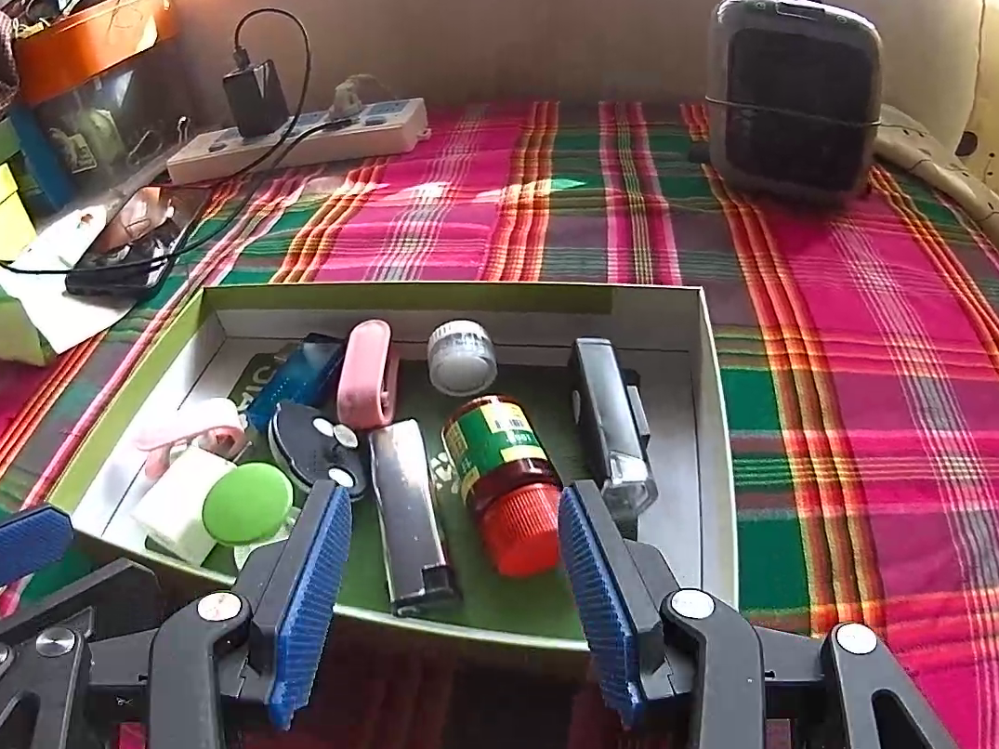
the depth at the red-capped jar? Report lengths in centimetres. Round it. Around 17 cm
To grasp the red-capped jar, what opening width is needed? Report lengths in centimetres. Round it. Around 3 cm
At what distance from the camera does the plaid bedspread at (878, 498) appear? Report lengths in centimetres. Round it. Around 17 cm
